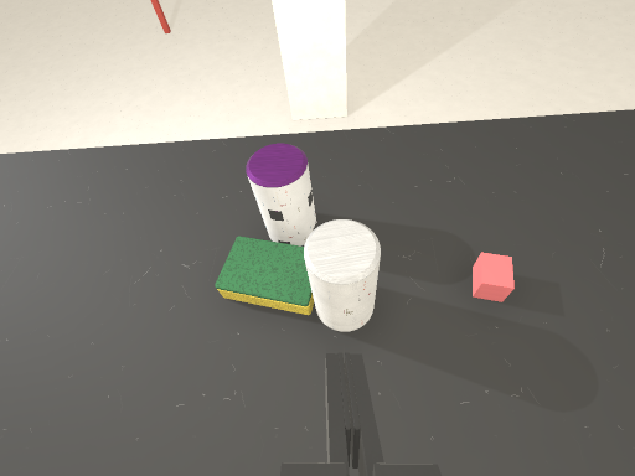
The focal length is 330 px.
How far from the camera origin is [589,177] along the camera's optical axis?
0.46m

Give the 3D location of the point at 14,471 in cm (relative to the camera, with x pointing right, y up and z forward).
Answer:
(-28.8, -22.2, 31.7)

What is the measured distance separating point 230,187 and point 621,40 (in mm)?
2608

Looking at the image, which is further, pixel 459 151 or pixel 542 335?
pixel 459 151

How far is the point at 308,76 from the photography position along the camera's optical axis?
1.57 meters

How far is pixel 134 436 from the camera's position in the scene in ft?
1.07

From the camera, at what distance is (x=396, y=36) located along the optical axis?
7.188ft

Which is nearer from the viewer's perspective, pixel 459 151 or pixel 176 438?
pixel 176 438

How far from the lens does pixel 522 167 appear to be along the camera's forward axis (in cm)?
47.8

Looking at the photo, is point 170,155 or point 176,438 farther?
point 170,155

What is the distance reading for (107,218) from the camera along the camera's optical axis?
1.616 feet

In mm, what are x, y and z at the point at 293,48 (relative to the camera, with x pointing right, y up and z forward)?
(-107, 833, 1471)

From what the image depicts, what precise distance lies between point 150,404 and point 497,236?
1.439 feet

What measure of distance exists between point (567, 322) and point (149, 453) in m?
0.44

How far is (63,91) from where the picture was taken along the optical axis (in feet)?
7.11

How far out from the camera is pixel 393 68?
1977mm

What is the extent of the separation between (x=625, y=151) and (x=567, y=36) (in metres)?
2.16
